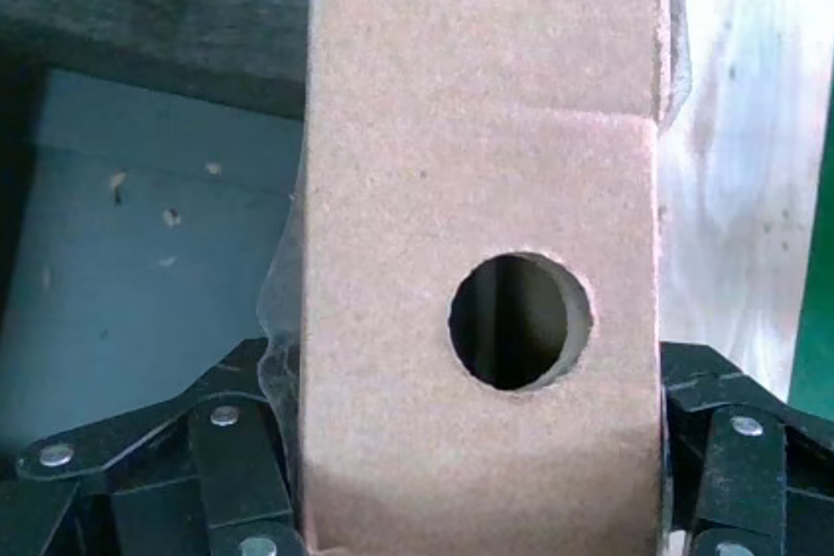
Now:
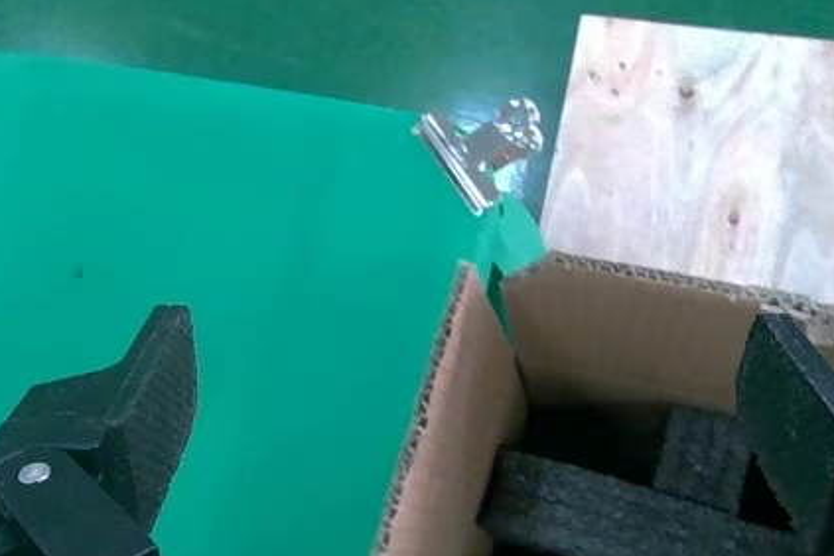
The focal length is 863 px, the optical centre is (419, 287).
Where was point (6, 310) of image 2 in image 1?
out of view
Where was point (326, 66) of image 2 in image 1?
out of view
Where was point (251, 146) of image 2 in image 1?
out of view
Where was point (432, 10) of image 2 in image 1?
out of view
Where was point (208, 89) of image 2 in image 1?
out of view
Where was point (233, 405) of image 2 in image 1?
out of view
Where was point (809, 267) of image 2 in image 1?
out of view
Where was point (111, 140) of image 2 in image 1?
out of view
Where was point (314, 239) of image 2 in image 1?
out of view
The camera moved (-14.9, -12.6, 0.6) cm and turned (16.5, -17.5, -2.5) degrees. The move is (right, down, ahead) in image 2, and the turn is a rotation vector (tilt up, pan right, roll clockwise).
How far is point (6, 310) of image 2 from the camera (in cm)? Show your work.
In image 1: out of view, so can't triangulate
Depth ≈ 58.0 cm
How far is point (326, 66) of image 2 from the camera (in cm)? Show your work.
In image 1: out of view, so can't triangulate
Depth ≈ 58.6 cm
